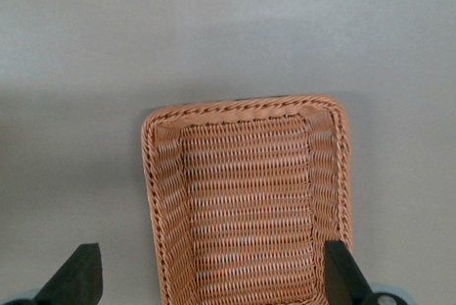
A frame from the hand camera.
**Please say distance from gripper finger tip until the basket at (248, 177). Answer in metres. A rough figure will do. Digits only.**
0.35

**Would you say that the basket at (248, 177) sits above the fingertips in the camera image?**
yes

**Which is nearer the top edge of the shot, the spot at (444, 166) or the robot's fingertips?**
the spot at (444, 166)

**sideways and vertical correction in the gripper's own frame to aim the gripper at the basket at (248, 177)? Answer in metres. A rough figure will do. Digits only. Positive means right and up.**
(0.03, -0.07)

